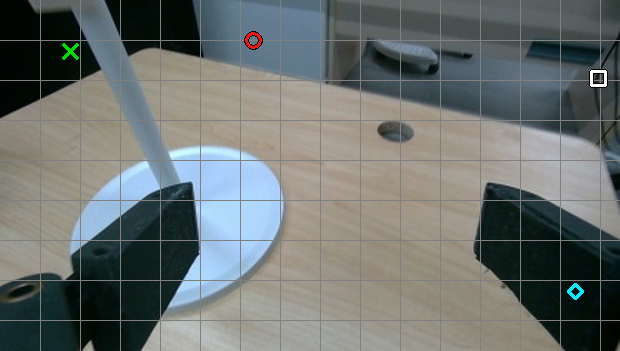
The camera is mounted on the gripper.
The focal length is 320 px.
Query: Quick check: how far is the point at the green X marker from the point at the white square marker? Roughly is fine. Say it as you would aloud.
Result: Two hundred thirteen centimetres.
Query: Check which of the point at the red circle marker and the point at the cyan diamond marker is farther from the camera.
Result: The point at the red circle marker.
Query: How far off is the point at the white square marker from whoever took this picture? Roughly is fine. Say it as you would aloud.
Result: One hundred twenty centimetres.
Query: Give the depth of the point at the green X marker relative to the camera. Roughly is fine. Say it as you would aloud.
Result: One hundred thirty-five centimetres.
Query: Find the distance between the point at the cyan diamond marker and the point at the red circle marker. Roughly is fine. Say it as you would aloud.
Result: One hundred seventy-four centimetres.
